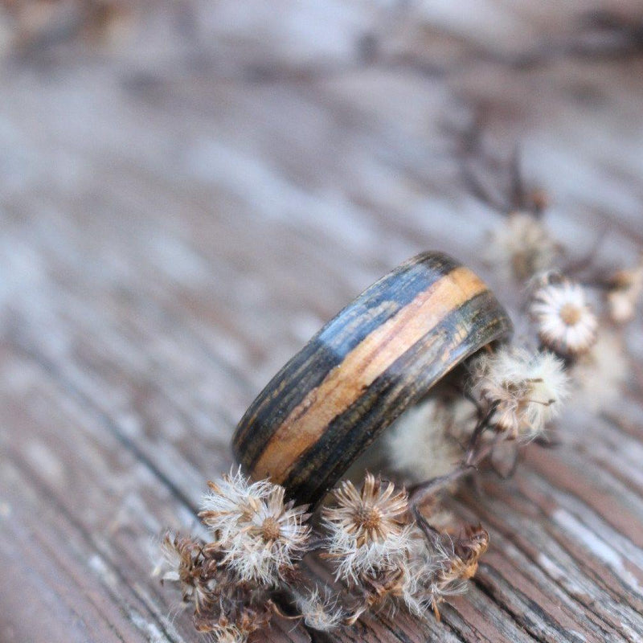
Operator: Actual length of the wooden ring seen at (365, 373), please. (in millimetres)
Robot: 21 mm
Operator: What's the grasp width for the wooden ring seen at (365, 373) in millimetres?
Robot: 8 mm
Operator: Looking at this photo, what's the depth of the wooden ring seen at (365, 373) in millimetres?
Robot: 75 mm
